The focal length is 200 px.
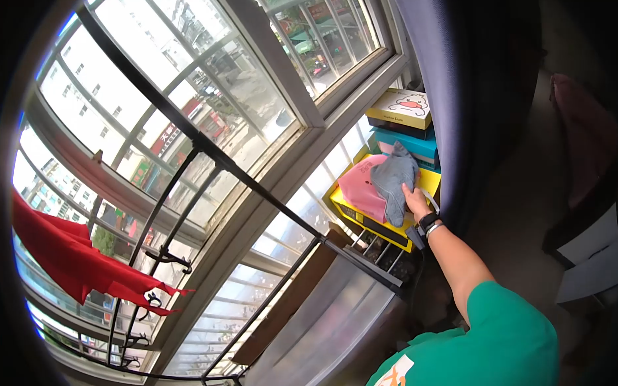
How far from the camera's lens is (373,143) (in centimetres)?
84.7

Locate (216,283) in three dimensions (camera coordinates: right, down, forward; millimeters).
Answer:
(-271, 257, 503)

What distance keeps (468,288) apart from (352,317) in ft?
1.317

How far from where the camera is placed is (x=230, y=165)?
0.931 ft

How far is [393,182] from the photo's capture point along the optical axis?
1.841 ft

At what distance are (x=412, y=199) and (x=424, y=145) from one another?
0.226m

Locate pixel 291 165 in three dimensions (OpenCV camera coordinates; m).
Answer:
(-0.046, -0.071, 0.531)

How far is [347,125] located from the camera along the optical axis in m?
0.593

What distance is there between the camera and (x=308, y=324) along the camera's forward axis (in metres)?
0.580

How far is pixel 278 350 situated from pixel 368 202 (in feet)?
2.030

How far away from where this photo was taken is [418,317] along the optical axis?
0.674 m

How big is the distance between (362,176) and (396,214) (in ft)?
0.682

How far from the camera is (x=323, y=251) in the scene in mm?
681

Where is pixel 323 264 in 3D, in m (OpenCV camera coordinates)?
(0.047, 0.246, 0.667)

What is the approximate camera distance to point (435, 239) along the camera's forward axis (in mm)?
375

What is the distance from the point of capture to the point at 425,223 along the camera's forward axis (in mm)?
414
